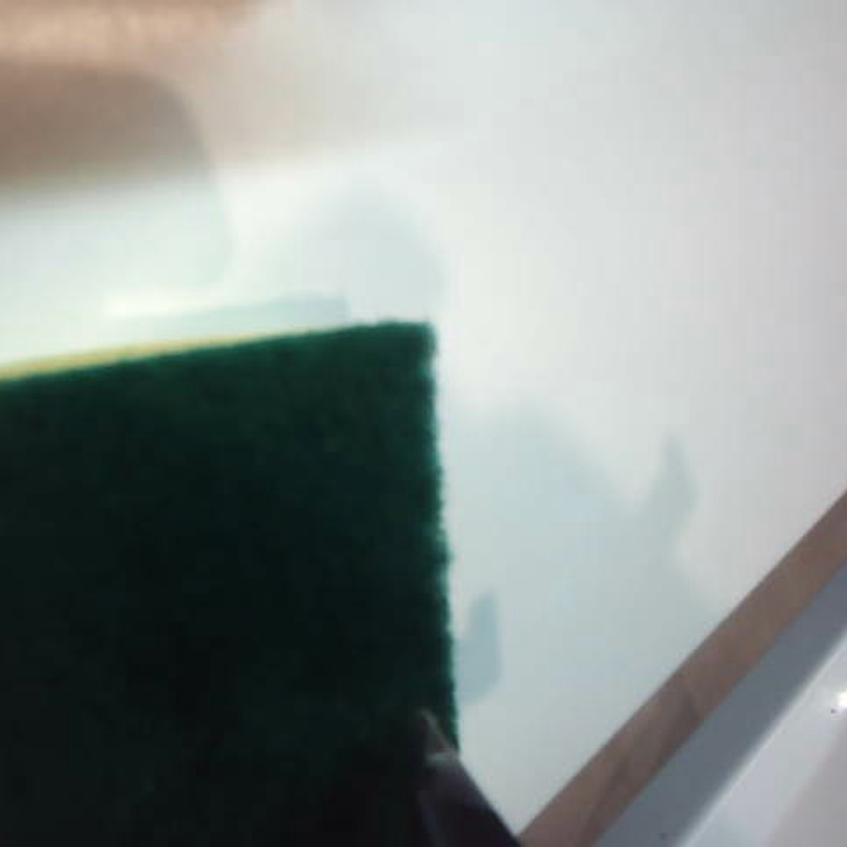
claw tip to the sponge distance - 3 cm.
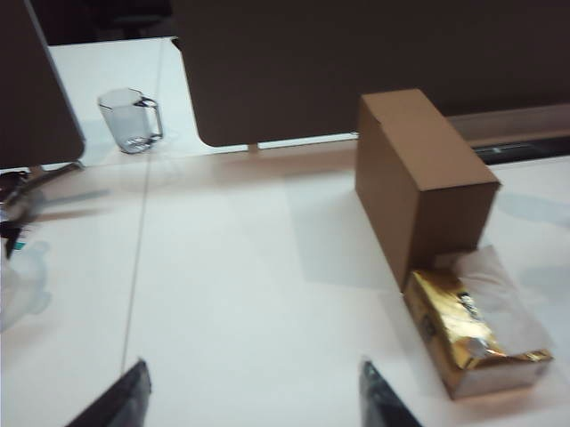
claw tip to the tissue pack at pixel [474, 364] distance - 38 cm.
